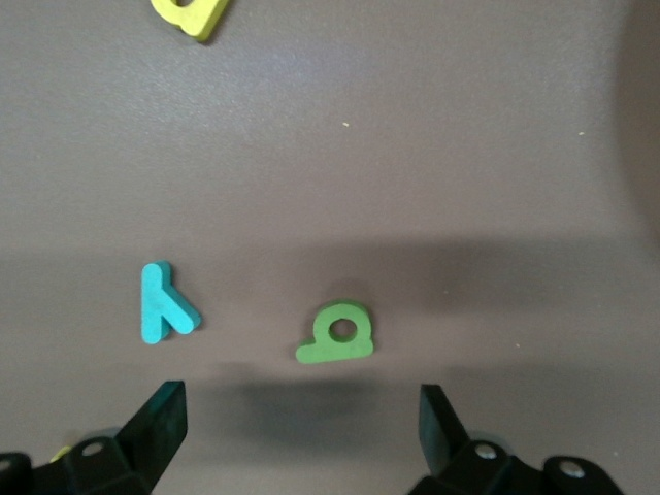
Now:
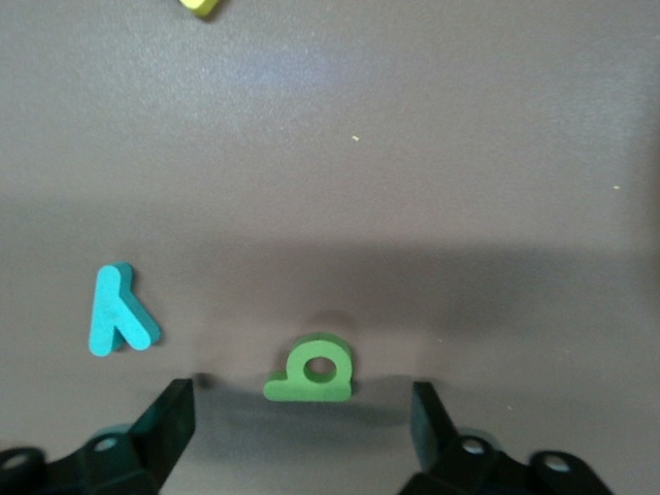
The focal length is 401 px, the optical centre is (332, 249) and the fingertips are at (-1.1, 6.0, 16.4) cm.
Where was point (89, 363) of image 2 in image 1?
[143, 351]
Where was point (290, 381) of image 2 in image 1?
[318, 343]
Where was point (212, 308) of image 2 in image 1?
[243, 291]
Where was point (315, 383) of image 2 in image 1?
[340, 343]
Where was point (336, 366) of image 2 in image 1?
[357, 325]
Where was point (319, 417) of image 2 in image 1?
[347, 378]
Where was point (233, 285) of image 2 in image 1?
[258, 267]
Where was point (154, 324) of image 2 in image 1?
[194, 310]
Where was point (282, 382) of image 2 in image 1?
[311, 345]
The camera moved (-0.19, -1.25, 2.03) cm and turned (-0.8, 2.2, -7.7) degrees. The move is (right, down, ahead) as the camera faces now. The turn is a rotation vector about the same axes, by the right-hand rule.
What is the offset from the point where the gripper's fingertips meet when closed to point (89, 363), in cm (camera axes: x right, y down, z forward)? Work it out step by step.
Same point in image 1: (143, 351)
Lens distortion: small
Without the rotation = (143, 351) rotated by (0.8, -2.2, 7.7) degrees = (113, 319)
Parallax in y = 319 − 363 = -44 px
Pixels from centre = 319 − 249 = 70 px
Depth = (focal length × move down − pixels from centre × move ahead) ÷ parallax = (401 × (-1.25) − 70 × 2.03) ÷ (-44) = (-501.25 − 142.1) ÷ (-44) = -643.35 ÷ (-44) = 14.6 cm
Right of the camera ≈ -9.0 cm
Down from the camera ≈ 4.2 cm
From the fingertips = (right, down, depth) − fingertips = (-9.0, 4.2, 14.6) − (-1.1, 6.0, 16.4) = (-7.9, -1.8, -1.8) cm
Is that point where the fingertips would close? no
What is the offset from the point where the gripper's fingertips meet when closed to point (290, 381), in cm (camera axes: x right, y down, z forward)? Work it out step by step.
Same point in image 1: (318, 343)
Lens distortion: small
Without the rotation = (318, 343) rotated by (0.8, -2.2, 7.7) degrees = (291, 334)
Parallax in y = 334 − 381 = -47 px
Pixels from centre = 334 − 249 = 85 px
Depth = (focal length × move down − pixels from centre × move ahead) ÷ parallax = (401 × (-1.25) − 85 × 2.03) ÷ (-47) = (-501.25 − 172.55) ÷ (-47) = -673.8 ÷ (-47) = 14.3 cm
Right of the camera = (x − centre x) × depth ÷ focal length = (290 − 332) × 14.3 ÷ 401 = -1.5 cm
Down from the camera = (y − centre y) × depth ÷ focal length = (381 − 249) × 14.3 ÷ 401 = 4.7 cm
From the fingertips = (right, down, depth) − fingertips = (-1.5, 4.7, 14.3) − (-1.1, 6.0, 16.4) = (-0.4, -1.3, -2.1) cm
Is that point where the fingertips would close? maybe
